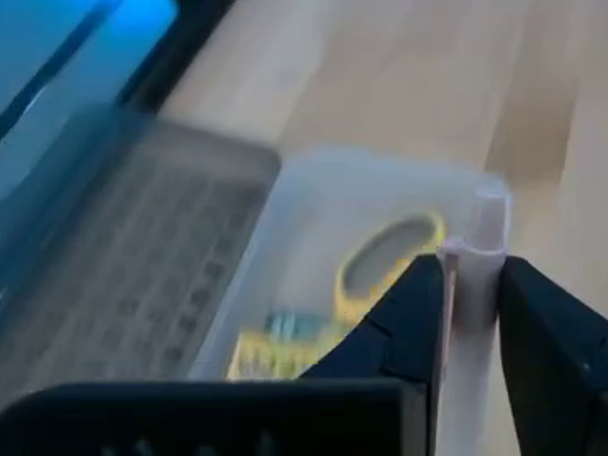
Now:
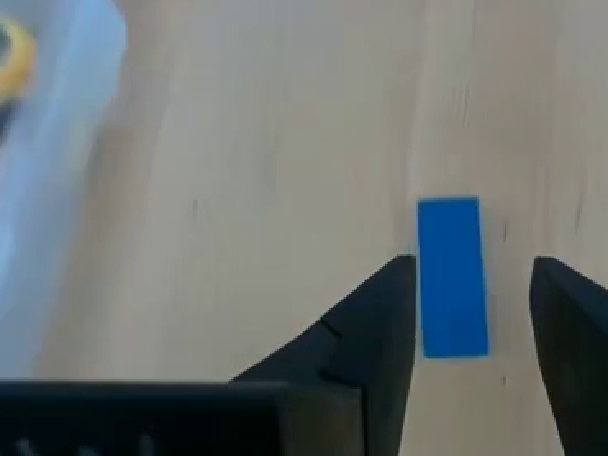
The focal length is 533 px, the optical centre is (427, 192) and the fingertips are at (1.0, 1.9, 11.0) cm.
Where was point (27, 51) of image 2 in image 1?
[443, 233]
